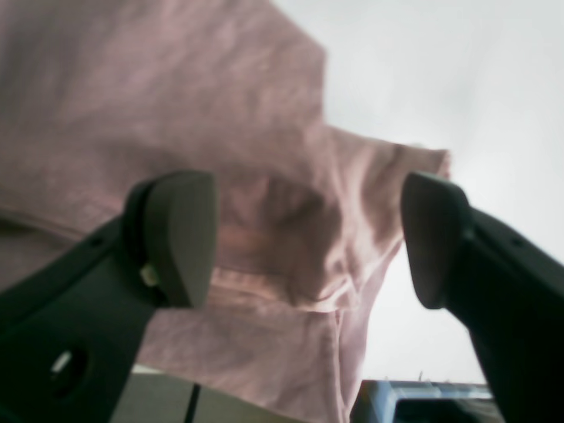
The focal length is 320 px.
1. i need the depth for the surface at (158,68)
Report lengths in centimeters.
Roughly 16.1 centimeters
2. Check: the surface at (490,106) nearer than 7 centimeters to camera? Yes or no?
No
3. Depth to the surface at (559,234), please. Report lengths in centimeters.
Roughly 20.2 centimeters
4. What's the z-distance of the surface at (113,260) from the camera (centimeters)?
Roughly 7.2 centimeters
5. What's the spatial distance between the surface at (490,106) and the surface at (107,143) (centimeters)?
Roughly 21.1 centimeters
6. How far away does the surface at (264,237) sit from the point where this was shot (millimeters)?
Roughly 183 millimeters
